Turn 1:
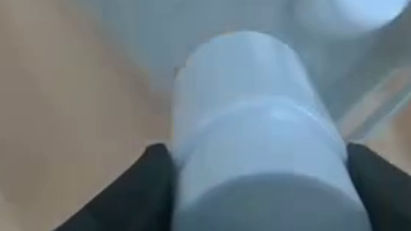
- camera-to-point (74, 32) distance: 28.3 cm
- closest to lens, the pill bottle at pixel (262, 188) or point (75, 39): the pill bottle at pixel (262, 188)
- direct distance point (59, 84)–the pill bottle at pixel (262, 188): 22.6 cm
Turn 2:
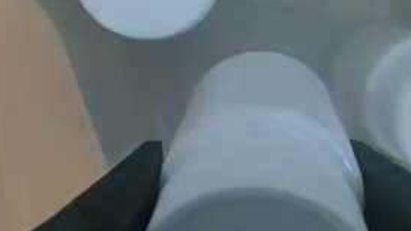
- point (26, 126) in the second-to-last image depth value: 28.6 cm
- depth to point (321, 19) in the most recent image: 18.9 cm
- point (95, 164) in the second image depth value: 20.8 cm
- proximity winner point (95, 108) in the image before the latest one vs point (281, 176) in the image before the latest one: point (281, 176) in the image before the latest one
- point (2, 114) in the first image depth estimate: 28.4 cm
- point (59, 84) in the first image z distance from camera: 28.5 cm
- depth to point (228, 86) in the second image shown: 10.8 cm
